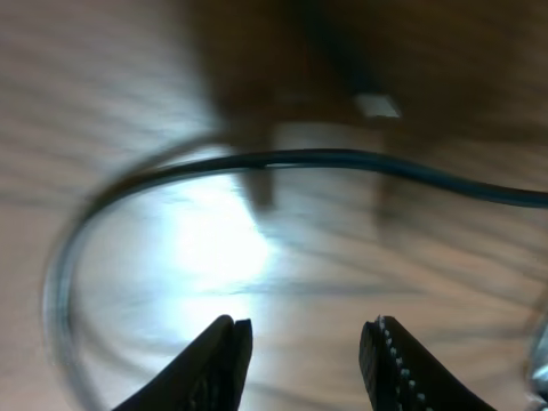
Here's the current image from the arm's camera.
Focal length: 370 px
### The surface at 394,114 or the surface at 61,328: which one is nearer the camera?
surface at 394,114

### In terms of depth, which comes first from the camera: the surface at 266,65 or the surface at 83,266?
surface at 266,65

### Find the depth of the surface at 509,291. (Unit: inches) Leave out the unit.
5.0

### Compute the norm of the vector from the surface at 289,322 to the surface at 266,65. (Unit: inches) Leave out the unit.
3.5

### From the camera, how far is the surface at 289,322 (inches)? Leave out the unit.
5.4

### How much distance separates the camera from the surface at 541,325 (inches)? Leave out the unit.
5.4

